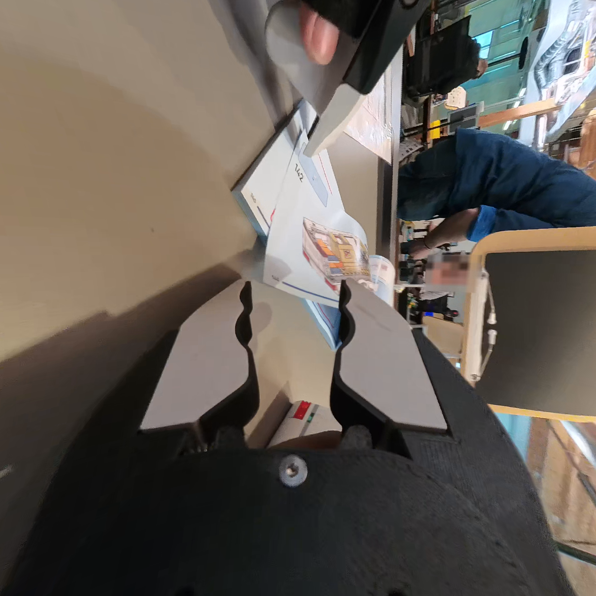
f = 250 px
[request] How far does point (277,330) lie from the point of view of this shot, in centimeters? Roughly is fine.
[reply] 18
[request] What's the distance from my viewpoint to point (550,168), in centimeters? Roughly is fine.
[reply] 90
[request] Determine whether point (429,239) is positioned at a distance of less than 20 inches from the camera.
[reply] No.
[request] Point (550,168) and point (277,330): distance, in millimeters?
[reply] 1267
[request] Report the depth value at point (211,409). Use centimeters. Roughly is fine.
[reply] 7
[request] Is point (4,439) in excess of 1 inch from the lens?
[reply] Yes.
